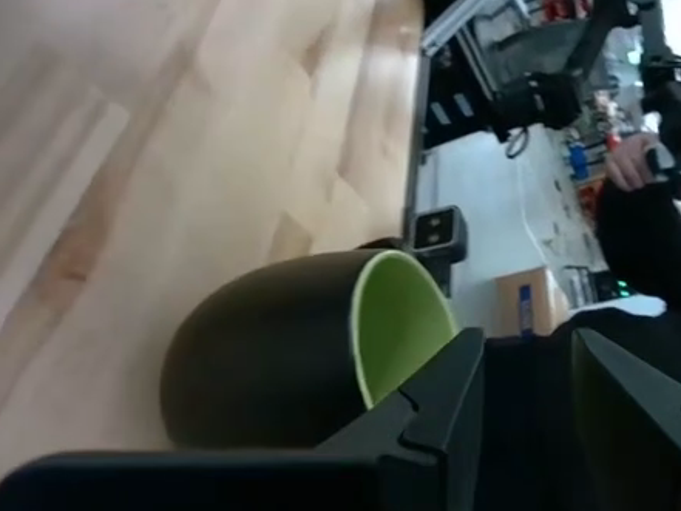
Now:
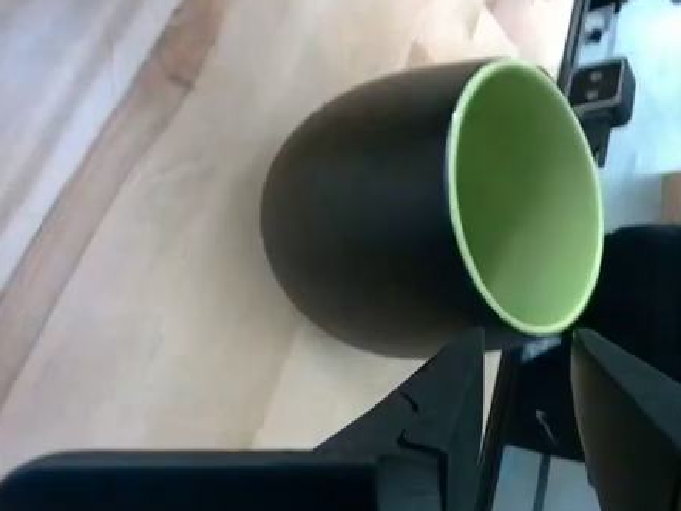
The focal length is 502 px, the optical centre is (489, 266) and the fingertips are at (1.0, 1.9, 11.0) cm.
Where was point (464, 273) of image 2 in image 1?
[362, 406]
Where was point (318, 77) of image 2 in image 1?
[201, 255]
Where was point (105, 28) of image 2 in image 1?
[6, 238]
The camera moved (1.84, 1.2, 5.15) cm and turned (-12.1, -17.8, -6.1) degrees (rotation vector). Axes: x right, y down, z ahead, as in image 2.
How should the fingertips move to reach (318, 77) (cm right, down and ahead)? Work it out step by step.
In image 1: (201, 255)
Lens distortion: small
Corrected for the turn = (201, 255) rotated by (12.1, 17.8, 6.1) degrees = (384, 133)
Shift in x = 384 − 318 = 66 px
Pixels from centre = 384 − 489 = -105 px
Depth = (focal length × move right − pixels from centre × move ahead) / shift = (502 × 1.84 − (-105) × 5.15) / 66 = (923.68 − (-540.75)) / 66 = 1464.43 / 66 = 22.2 cm
Right of the camera = (x − centre x) × depth / focal length = (318 − 489) × 22.2 / 502 = -7.6 cm
Down from the camera = (y − centre y) × depth / focal length = (77 − 266) × 22.2 / 502 = -8.4 cm
From the fingertips = (right, down, depth) − fingertips = (-7.6, -8.4, 22.2) − (1.0, 1.9, 11.0) = (-8.6, -10.3, 11.2) cm
Between the fingers? no
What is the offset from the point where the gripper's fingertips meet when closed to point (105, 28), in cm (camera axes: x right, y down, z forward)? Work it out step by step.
In image 1: (6, 238)
Lens distortion: small
Corrected for the turn = (6, 238) rotated by (12.1, 17.8, 6.1) degrees = (241, 109)
Shift in x = 241 − 105 = 136 px
Pixels from centre = 241 − 489 = -248 px
Depth = (focal length × move right − pixels from centre × move ahead) / shift = (502 × 1.84 − (-248) × 5.15) / 136 = (923.68 − (-1277.2)) / 136 = 2200.88 / 136 = 16.2 cm
Right of the camera ≈ -12.6 cm
Down from the camera ≈ -7.8 cm
From the fingertips = (right, down, depth) − fingertips = (-12.6, -7.8, 16.2) − (1.0, 1.9, 11.0) = (-13.6, -9.7, 5.2) cm
Between the fingers? no
